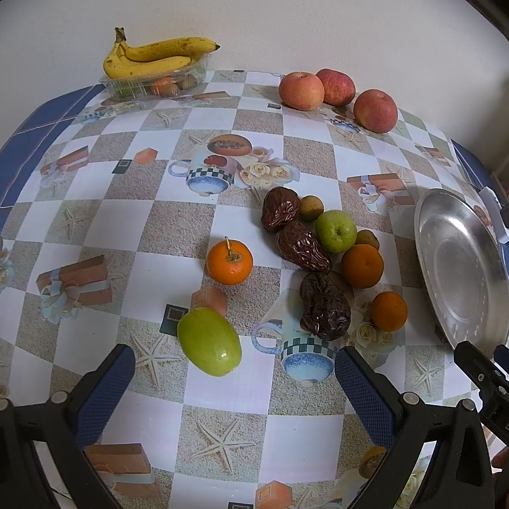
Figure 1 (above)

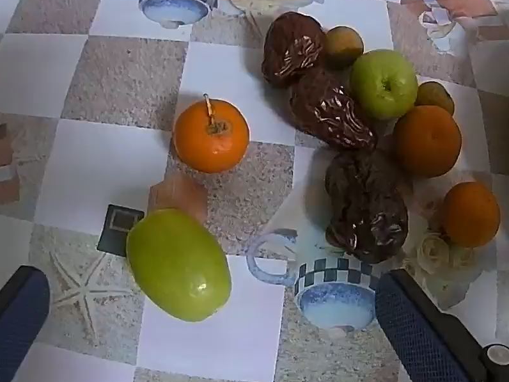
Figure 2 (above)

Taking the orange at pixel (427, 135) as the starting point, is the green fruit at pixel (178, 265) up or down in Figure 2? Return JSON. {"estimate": "down"}
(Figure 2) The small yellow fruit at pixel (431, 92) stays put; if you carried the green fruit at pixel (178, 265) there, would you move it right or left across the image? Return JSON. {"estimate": "right"}
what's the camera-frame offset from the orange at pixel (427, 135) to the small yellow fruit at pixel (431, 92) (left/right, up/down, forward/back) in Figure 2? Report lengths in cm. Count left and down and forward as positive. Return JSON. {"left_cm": -1.6, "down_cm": -2.6, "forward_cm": 2.0}
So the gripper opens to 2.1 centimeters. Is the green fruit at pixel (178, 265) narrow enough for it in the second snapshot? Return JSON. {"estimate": false}
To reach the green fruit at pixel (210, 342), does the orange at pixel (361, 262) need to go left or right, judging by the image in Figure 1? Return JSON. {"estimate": "left"}
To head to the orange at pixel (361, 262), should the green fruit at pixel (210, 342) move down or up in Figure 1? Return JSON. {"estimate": "up"}
